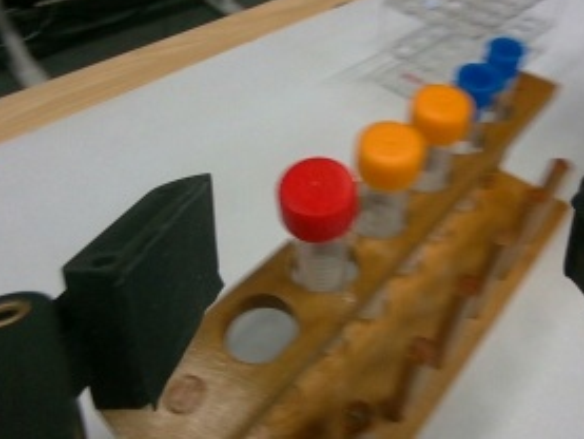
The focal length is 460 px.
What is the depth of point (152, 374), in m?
0.073
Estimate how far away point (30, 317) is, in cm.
6.2
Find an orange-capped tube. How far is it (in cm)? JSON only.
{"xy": [391, 148], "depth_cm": 13.6}
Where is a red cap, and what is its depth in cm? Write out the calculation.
Pixel: (317, 188)
Endpoints: (317, 159), (317, 241)
Span in the image = 241 − 159 = 82 px
True span ≈ 2.1 cm
Depth = focal length × true span / span in the image = 460 × 2.1 / 82 = 11.8 cm
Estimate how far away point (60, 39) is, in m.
1.639
